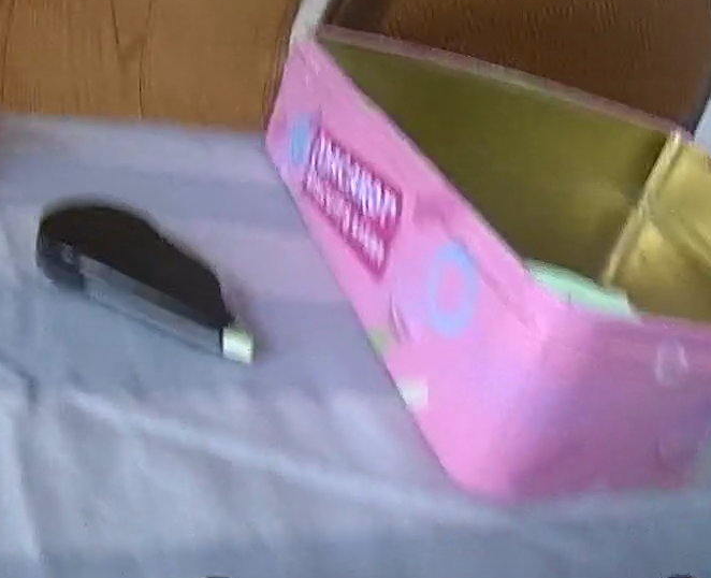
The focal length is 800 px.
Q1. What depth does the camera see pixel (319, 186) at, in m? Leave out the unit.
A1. 0.358

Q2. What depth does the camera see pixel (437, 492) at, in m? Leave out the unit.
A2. 0.226

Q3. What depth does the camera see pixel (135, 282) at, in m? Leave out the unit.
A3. 0.256

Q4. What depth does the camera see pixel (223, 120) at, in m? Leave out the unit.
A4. 0.507

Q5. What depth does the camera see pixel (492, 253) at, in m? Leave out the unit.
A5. 0.227

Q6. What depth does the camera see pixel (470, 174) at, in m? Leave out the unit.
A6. 0.505

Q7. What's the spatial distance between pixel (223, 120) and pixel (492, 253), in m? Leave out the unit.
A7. 0.323

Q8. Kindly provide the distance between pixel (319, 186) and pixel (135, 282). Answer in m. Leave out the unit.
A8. 0.124

